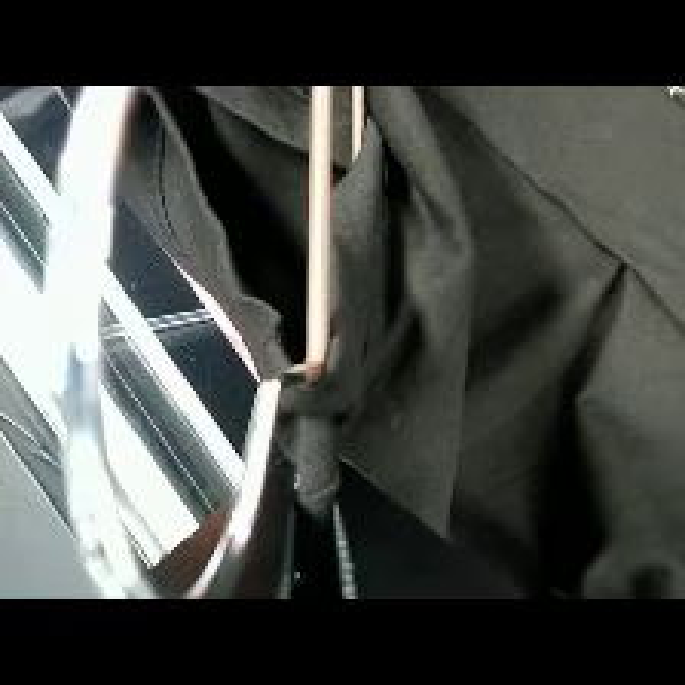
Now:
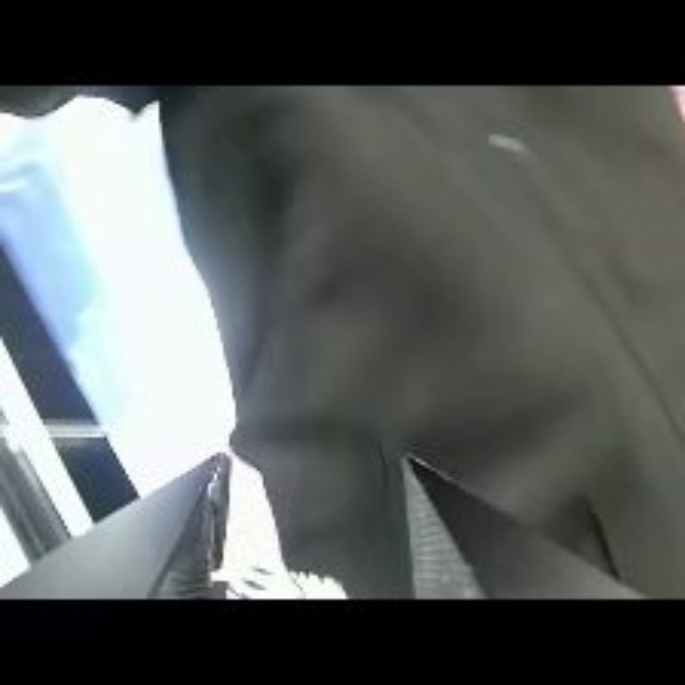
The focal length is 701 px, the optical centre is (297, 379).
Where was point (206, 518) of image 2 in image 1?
on the gripper
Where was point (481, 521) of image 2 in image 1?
on the gripper
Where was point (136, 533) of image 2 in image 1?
on the gripper
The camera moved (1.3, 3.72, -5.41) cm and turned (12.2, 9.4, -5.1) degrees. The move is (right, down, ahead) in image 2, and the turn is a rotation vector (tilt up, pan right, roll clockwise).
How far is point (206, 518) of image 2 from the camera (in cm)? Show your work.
In image 1: it moves with the camera, so can't triangulate
Depth by eye ~ 14.3 cm
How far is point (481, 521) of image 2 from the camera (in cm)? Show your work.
In image 1: it moves with the camera, so can't triangulate
Depth by eye ~ 12.5 cm
